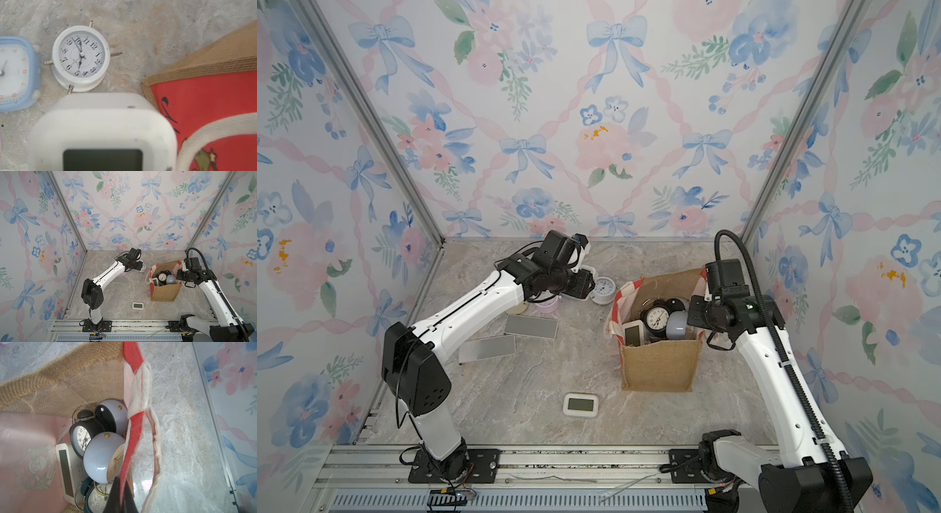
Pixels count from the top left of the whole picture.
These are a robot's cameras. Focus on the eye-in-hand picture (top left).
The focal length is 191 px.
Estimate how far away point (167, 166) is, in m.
0.066
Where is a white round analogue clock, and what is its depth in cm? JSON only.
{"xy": [81, 58], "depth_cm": 27.0}
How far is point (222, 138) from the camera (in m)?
0.157
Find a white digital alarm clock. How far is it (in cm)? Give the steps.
Location: (100, 131)
Edge pixels: (28, 166), (174, 166)
Size in the image = 174 - 28 = 146 px
Physical size: about 5.0 cm
Distance from the camera = focal length * physical size / size in the image = 191 * 5.0 / 146 = 6.5 cm
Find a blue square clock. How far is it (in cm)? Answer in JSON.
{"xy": [0, 74], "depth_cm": 24.9}
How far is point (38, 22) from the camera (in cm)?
31.0
